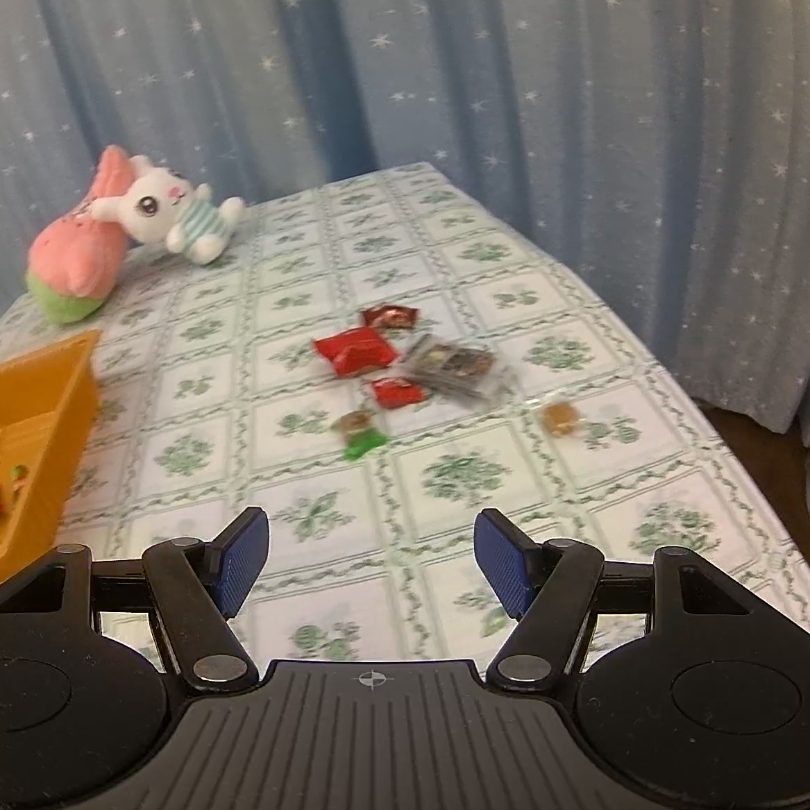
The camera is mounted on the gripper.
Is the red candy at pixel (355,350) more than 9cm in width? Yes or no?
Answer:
no
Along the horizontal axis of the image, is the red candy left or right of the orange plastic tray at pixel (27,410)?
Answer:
right
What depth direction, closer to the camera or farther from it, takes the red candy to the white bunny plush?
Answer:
farther
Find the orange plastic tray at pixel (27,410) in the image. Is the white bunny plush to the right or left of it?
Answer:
right
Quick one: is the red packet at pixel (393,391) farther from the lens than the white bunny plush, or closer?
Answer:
closer
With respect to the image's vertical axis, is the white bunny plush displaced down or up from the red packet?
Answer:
up
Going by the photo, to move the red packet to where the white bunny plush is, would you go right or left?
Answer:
left
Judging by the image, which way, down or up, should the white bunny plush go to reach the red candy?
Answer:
down
